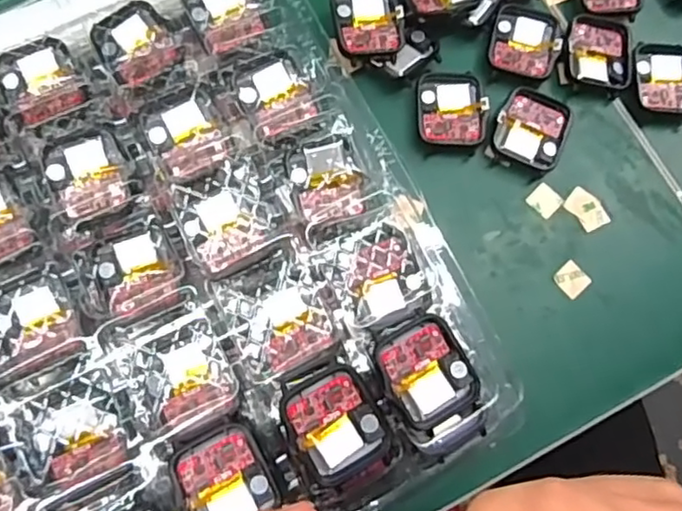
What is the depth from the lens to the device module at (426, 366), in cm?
27.6
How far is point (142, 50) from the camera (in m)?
0.31
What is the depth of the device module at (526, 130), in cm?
34.1
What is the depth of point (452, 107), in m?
0.34
